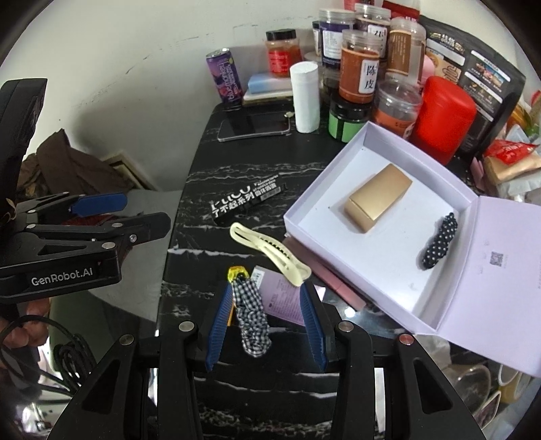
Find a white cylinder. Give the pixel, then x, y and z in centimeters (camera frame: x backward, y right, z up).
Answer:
(304, 102), at (-29.1, 6.3, 21.1)

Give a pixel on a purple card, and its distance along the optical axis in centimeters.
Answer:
(284, 301), 23.1 centimeters

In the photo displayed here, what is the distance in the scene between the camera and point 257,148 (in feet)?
1.167

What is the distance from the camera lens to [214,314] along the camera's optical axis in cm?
8.7

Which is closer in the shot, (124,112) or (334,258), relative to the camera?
(334,258)

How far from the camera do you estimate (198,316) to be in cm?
25.5

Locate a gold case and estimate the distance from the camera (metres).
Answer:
(377, 203), 0.231 metres

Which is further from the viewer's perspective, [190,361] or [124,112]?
[124,112]

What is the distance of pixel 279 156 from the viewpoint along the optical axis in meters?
0.340

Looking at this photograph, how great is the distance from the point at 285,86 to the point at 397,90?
0.760ft

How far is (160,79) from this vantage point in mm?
381

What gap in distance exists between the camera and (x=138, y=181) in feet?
2.520

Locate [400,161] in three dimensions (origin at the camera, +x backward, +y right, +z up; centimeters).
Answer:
(-27.9, 22.2, 11.4)

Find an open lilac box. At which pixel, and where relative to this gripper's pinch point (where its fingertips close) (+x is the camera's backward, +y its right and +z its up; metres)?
(325, 183), offset (-0.141, 0.079, 0.101)

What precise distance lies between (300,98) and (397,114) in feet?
0.521

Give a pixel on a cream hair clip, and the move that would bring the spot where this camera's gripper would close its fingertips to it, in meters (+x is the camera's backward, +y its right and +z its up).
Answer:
(271, 254), offset (-0.123, 0.004, 0.008)

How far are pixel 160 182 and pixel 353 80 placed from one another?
2.744ft

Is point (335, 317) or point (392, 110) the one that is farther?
point (392, 110)

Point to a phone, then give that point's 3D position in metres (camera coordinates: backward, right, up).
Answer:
[254, 127], at (-0.376, -0.024, 0.204)

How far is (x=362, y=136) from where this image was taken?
285 mm

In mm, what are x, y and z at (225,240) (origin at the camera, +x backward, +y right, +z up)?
(-294, -59, -13)

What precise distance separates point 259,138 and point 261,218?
16.9 centimetres

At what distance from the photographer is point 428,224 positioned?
0.244 meters
